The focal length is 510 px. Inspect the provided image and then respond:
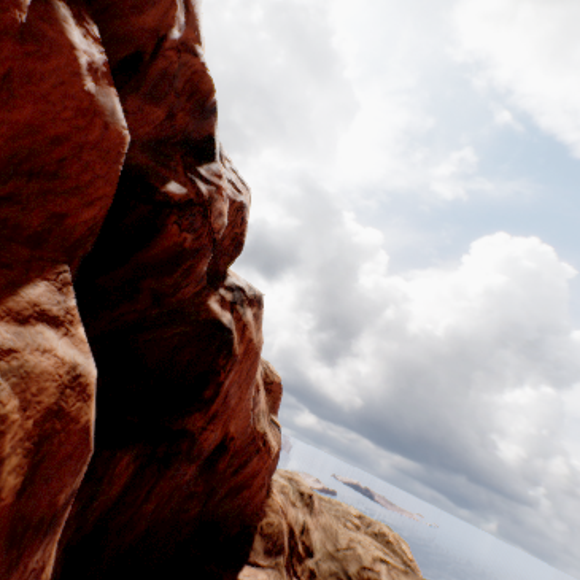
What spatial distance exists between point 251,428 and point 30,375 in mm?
9372

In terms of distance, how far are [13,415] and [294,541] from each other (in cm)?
1371

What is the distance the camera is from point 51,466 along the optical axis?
4.66 meters

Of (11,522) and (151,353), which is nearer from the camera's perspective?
(11,522)

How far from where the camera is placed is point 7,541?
414 cm

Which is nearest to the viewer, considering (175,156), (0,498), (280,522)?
(0,498)

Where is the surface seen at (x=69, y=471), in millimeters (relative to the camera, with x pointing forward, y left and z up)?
(4905, 2151, -1745)

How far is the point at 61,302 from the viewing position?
5377 millimetres

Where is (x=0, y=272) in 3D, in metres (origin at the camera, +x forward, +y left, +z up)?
(4.67, 2.72, 0.17)

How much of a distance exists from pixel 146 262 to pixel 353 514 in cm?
1760

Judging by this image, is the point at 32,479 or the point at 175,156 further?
the point at 175,156

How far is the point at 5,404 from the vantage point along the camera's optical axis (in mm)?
4036

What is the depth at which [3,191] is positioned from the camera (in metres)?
4.67

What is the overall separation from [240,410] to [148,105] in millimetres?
7404

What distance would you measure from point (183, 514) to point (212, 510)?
123 centimetres

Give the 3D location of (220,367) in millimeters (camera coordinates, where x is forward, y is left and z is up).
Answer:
(10053, 1406, -1518)

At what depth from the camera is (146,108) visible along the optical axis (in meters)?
7.98

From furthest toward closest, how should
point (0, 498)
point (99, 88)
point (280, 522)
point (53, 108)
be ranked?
point (280, 522)
point (99, 88)
point (53, 108)
point (0, 498)

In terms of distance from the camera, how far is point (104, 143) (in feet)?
17.8

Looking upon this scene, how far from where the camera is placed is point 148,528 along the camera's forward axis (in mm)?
10500

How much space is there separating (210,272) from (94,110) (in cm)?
597

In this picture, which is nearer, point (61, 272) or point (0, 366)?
point (0, 366)

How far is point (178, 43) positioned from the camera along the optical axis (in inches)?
302
